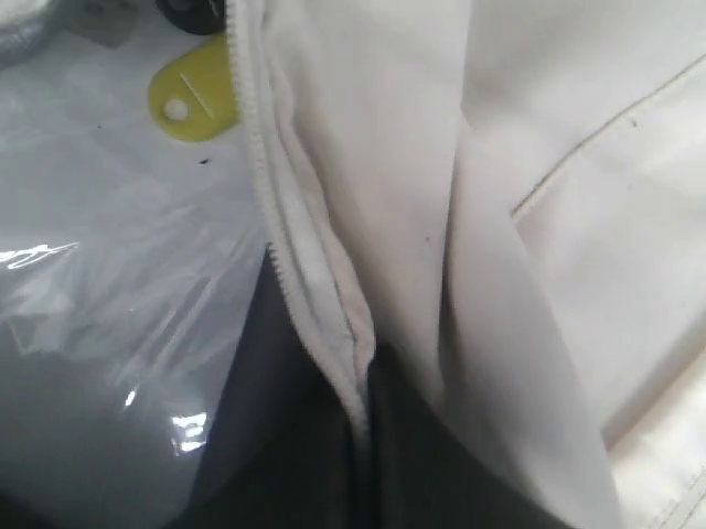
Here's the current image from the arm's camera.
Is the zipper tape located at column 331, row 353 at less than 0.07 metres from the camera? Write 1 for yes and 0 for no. 0
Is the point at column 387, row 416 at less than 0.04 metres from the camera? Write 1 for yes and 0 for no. 0
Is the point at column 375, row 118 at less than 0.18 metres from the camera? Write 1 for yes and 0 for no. 1
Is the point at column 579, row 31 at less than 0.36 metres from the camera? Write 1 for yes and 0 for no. 1
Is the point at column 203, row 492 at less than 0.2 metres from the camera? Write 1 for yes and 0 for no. 1
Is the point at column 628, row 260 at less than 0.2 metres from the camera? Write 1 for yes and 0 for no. 1
